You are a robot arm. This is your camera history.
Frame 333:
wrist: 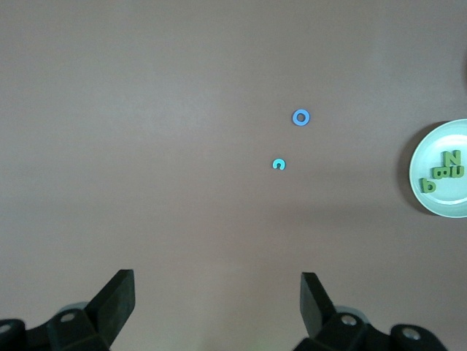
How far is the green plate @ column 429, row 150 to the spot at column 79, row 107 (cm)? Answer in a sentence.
Measured point to point, the green plate @ column 429, row 150 and the spot at column 79, row 107 are 74.3 cm apart.
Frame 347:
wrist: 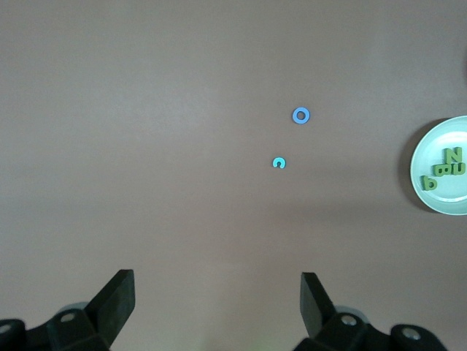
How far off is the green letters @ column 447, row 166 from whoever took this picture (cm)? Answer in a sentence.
The camera sees the green letters @ column 447, row 166 at a depth of 56.7 cm.
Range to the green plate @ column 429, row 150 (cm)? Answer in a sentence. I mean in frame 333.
The green plate @ column 429, row 150 has a depth from the camera of 57.4 cm.
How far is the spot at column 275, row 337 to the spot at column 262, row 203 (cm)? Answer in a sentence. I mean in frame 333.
The straight-line distance between the spot at column 275, row 337 and the spot at column 262, row 203 is 32.7 cm.
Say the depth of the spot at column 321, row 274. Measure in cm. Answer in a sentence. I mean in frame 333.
The spot at column 321, row 274 lies at roughly 63.4 cm from the camera.
